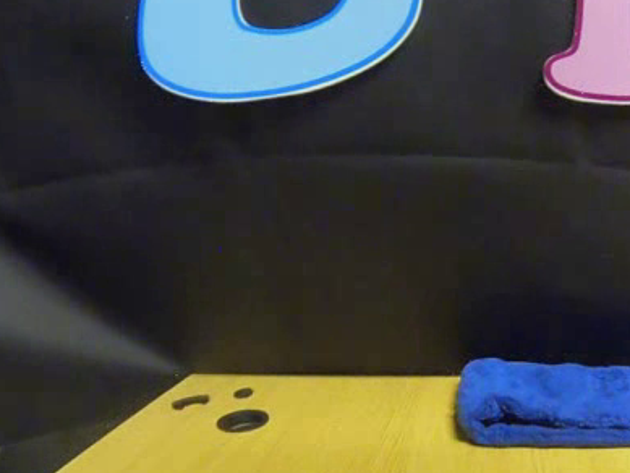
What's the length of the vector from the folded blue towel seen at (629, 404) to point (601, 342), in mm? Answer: 102 mm
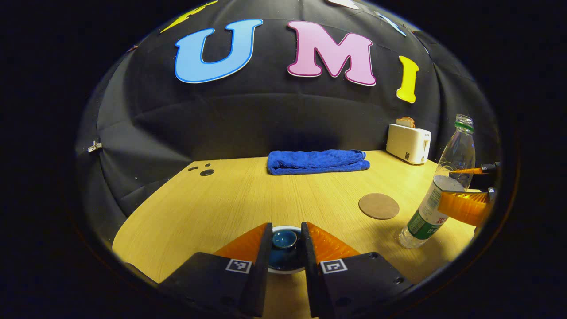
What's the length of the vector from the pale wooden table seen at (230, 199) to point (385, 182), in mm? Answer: 428 mm
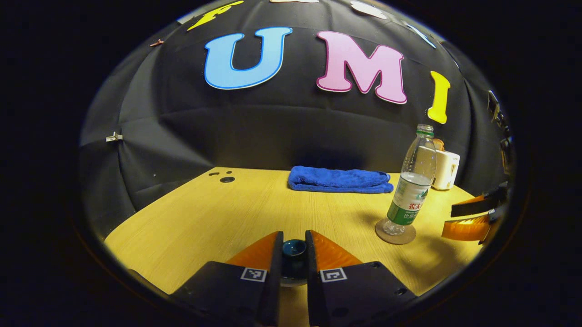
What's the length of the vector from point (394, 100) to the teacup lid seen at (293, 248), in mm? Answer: 584 mm
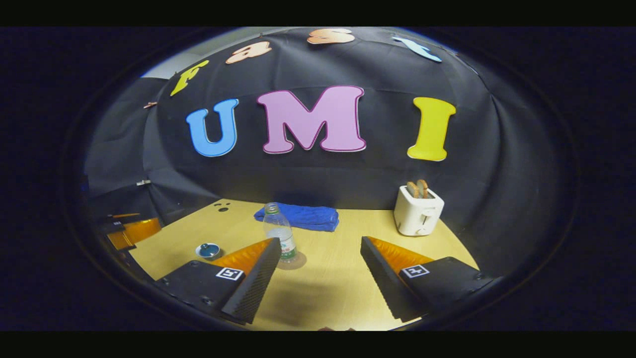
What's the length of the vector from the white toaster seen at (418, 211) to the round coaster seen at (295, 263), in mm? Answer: 435 mm
